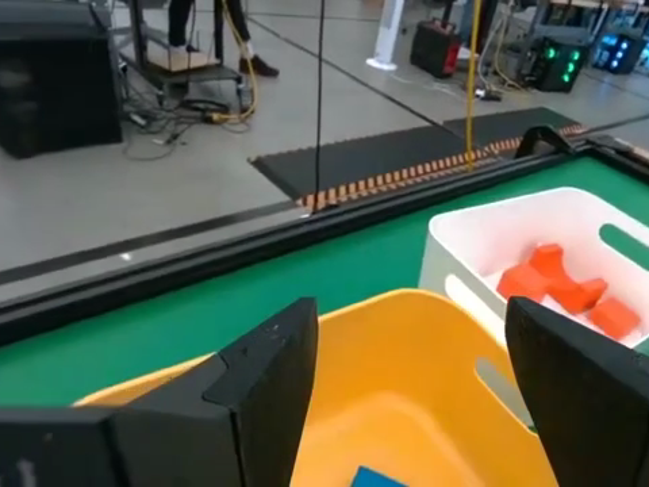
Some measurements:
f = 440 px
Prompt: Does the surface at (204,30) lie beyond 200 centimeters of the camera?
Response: Yes.

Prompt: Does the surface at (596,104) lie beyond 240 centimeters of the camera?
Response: Yes.

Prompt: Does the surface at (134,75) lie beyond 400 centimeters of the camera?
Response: No.

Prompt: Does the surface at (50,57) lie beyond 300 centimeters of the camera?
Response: No.

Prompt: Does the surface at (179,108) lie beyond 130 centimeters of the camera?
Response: Yes.

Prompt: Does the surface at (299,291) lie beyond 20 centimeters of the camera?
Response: Yes.

